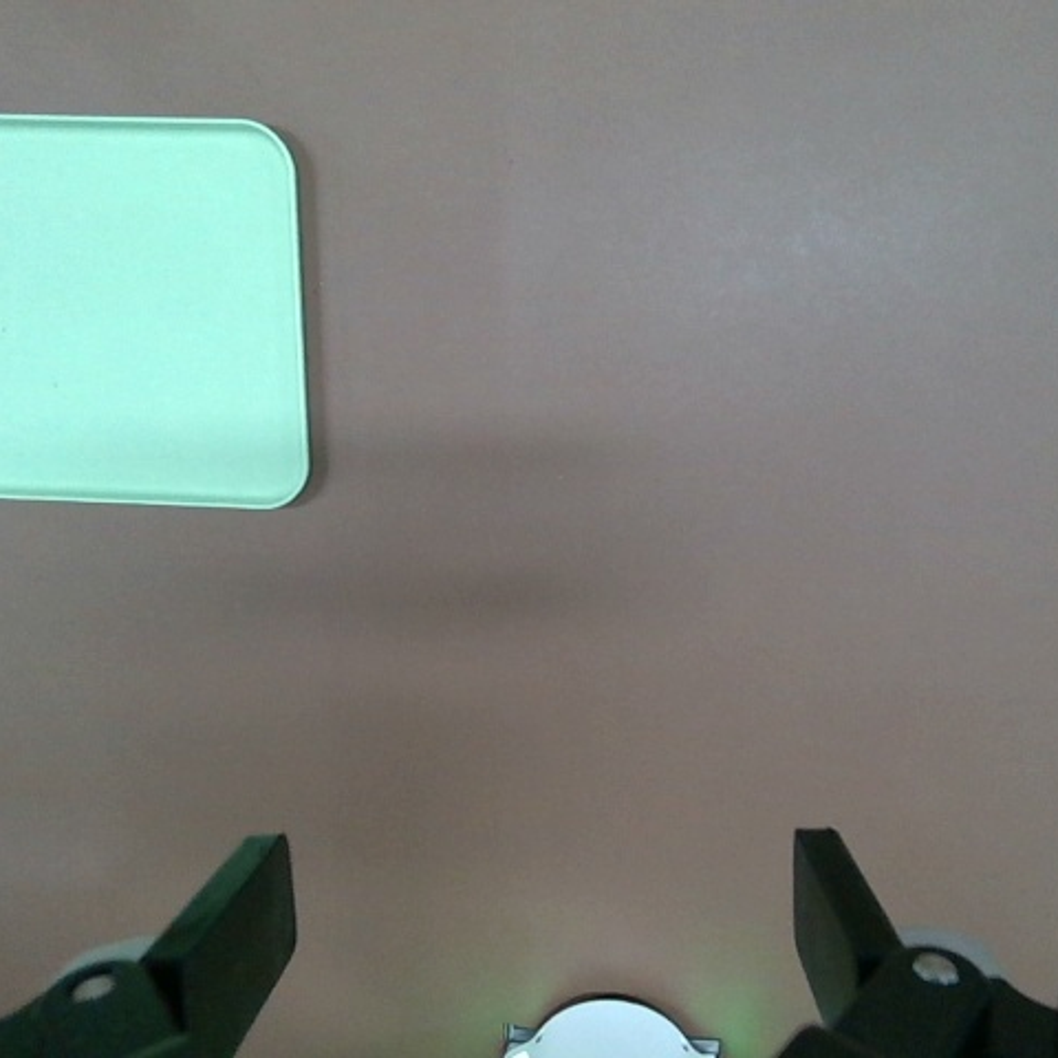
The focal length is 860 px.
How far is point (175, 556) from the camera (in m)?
0.648
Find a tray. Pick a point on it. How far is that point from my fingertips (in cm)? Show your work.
Where the fingertips would meet: at (544, 843), depth: about 16.4 cm
Tray: at (89, 309), depth: about 60.5 cm
Ahead = object depth - fingertip depth = 60.5 - 16.4 = 44.1 cm
Right of the fingertips: about -35.5 cm
Down from the fingertips: about -21.9 cm
Distance = sqrt(ahead^2 + right^2 + down^2) = sqrt(44.1^2 + (-35.5)^2 + (-21.9)^2) = 60.7 cm
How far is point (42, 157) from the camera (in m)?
0.582
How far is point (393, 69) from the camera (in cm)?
56.0
